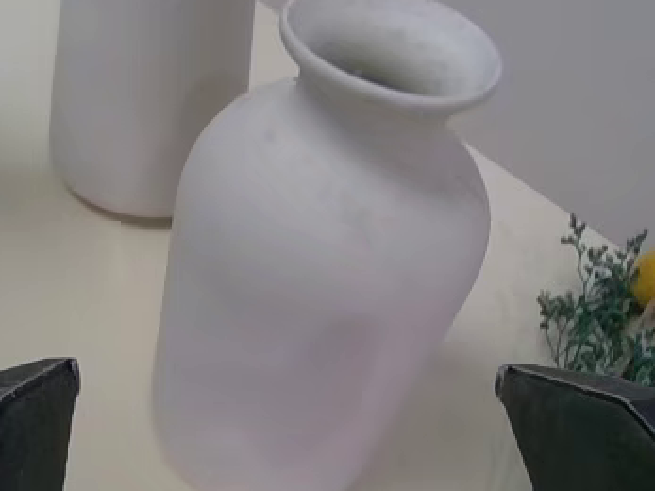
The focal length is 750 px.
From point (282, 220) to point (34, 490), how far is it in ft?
0.333

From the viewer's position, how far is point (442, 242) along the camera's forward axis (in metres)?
0.185

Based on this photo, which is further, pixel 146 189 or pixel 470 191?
pixel 146 189

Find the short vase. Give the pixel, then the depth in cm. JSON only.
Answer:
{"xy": [318, 257], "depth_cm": 17.3}

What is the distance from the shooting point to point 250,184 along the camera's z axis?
17.1 cm

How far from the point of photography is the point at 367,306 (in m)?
0.182

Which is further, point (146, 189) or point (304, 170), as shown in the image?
point (146, 189)

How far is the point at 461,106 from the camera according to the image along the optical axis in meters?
0.168

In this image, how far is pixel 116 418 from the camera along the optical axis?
241 millimetres

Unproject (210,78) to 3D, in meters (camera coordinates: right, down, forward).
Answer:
(-0.044, -0.063, 0.284)

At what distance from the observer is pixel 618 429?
79 mm

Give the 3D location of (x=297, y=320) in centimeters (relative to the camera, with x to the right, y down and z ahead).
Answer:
(-0.8, 1.8, 18.3)

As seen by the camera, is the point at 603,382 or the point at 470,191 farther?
the point at 470,191

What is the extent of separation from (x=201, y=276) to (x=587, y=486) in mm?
124

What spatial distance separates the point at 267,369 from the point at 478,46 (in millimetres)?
95

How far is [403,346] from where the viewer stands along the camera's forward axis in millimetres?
197

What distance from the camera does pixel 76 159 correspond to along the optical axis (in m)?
0.305
